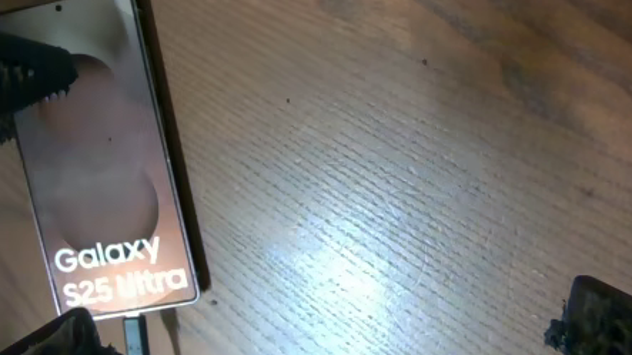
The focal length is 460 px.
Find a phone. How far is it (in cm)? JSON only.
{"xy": [93, 146], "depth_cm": 23.1}
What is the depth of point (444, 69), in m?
0.177
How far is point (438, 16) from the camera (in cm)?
17.5
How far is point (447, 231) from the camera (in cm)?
18.6
